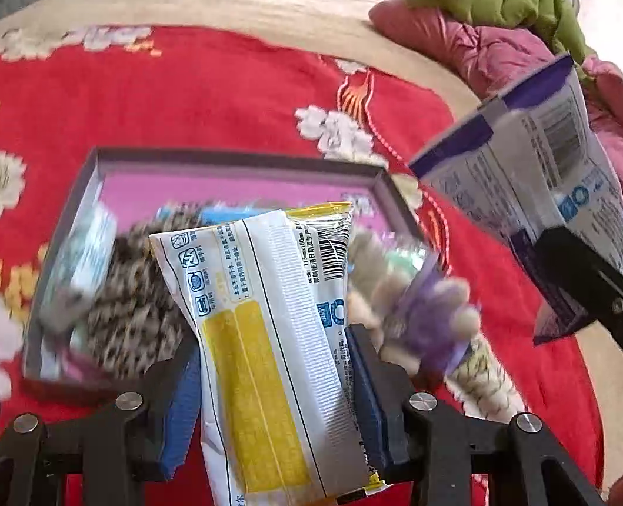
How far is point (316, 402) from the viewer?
10.0 cm

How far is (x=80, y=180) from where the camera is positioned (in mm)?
263

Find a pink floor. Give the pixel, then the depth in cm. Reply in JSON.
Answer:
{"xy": [208, 189], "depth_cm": 33.1}

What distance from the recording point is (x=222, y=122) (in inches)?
15.78

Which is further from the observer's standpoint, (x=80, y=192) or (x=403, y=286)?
(x=80, y=192)

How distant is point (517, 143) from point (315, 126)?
1.200 ft

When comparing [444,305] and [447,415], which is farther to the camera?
[444,305]

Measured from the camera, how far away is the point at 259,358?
0.336 feet

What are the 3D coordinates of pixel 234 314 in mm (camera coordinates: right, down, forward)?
(-23, 19, 106)

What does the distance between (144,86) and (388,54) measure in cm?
63.8

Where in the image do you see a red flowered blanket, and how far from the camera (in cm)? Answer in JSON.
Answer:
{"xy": [181, 93], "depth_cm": 41.2}

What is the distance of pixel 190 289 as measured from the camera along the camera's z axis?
110mm

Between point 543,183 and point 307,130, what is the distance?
1.186 ft

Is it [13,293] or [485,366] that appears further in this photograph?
[485,366]

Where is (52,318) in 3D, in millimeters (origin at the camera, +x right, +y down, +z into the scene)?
(-155, 41, 176)

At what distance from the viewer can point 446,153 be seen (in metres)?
0.121

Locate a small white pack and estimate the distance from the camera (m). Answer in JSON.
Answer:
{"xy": [92, 246], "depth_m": 0.193}

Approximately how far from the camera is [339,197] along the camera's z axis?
14.76 inches

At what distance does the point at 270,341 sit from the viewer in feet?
0.341

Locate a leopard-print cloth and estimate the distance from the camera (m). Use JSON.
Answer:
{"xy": [139, 305], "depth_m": 0.182}

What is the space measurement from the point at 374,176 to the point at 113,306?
11.95 inches
